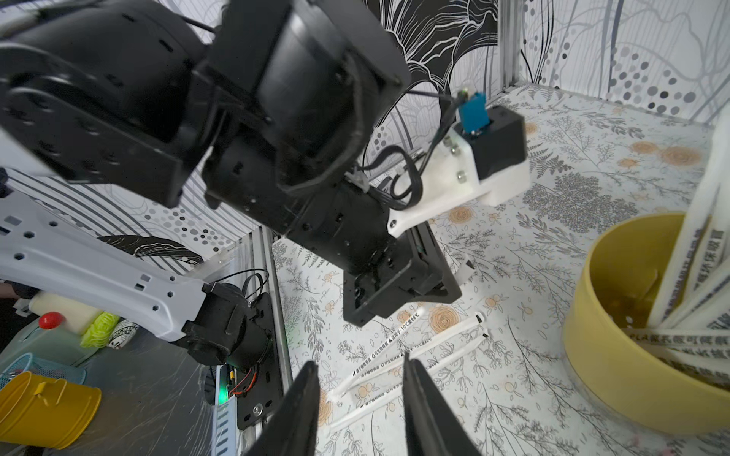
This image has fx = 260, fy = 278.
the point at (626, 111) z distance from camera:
448mm
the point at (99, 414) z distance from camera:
479mm
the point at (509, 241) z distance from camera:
384mm
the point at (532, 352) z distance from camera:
293mm
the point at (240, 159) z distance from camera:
129mm
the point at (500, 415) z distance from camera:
270mm
